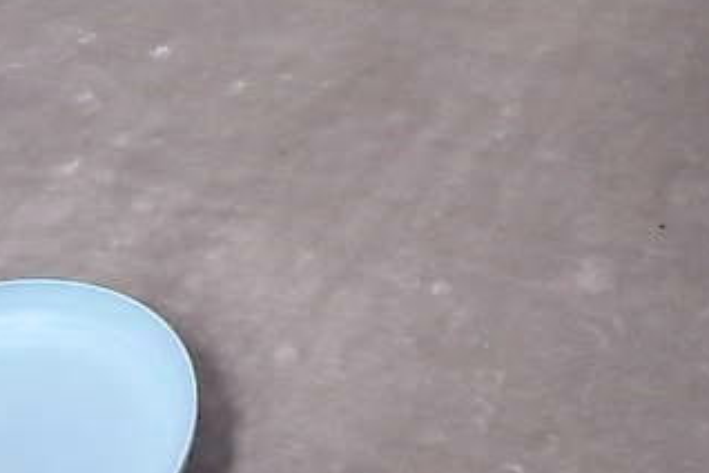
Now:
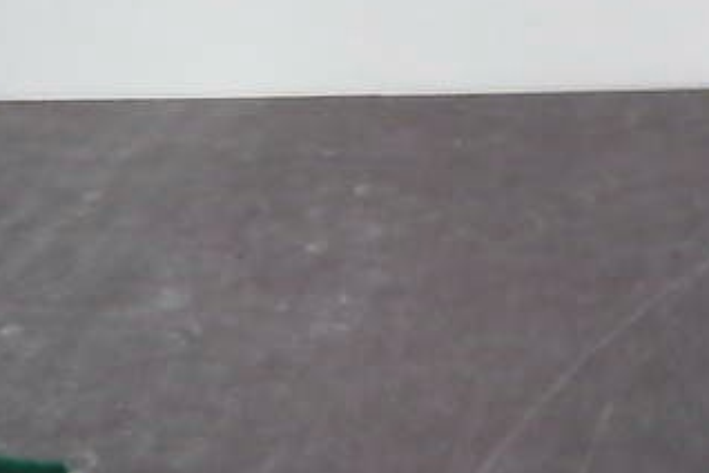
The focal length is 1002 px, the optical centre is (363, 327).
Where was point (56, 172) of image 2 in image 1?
[473, 68]
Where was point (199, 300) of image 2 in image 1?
[621, 284]
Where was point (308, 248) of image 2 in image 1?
out of view
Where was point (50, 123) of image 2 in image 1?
out of view
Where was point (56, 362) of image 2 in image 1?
[484, 341]
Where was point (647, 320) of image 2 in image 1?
out of view
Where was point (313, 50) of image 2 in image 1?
out of view
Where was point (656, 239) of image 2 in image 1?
out of view
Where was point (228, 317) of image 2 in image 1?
[651, 316]
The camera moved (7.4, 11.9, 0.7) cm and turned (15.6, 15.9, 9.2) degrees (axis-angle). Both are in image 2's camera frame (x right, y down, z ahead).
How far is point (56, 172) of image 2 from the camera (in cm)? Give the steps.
Match in image 1: (473, 68)
Lens distortion: small
With the camera's turn undone = (473, 68) rotated by (-15.6, -15.9, -9.2) degrees = (173, 354)
Disparity in y = 354 - 172 = 182 px
Pixels from centre = 354 - 327 = 27 px
Depth = (focal length × move down - pixels from centre × move ahead) / disparity = (1002 × 11.9 - 27 × 0.7) / 182 = (11923.8 - 18.9) / 182 = 11904.9 / 182 = 65.4 cm
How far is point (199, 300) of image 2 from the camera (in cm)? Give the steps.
Match in image 1: (621, 284)
Lens distortion: small
With the camera's turn undone = (621, 284) rotated by (-15.6, -15.9, -9.2) degrees = (351, 540)
Disparity in y = 540 - 300 = 240 px
Pixels from centre = 540 - 327 = 213 px
Depth = (focal length × move down - pixels from centre × move ahead) / disparity = (1002 × 11.9 - 213 × 0.7) / 240 = (11923.8 - 149.1) / 240 = 11774.7 / 240 = 49.1 cm
